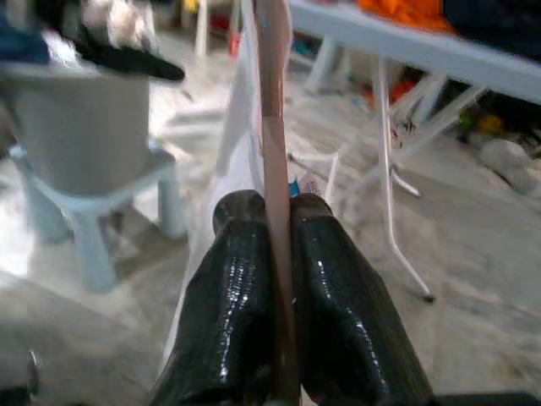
Distance of the spot at pixel 45,205 from the lens? Measure in cm.
Answer: 92.1
Estimate the real-world distance between the spot at pixel 45,205 and the spot at pixel 161,303. Measure in cm.
Answer: 40.7
Less than 50 centimetres from the camera: is that where the spot at pixel 21,222 is? True or false?
Answer: False.
Depth ordering question: the spot at pixel 161,303 in front of the spot at pixel 352,255 relative to the camera? True or false?
Answer: False.
